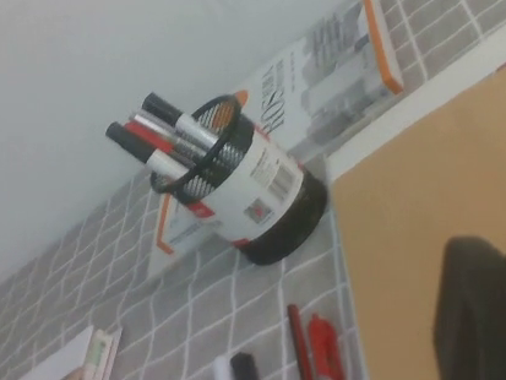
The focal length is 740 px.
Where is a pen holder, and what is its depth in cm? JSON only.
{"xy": [262, 201], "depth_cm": 52.5}
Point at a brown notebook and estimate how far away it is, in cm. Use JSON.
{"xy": [496, 167], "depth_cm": 39.9}
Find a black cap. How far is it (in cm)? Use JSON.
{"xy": [243, 365], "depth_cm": 46.7}
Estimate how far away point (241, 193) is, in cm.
51.9
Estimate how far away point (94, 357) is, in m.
0.628
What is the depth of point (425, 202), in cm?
41.5
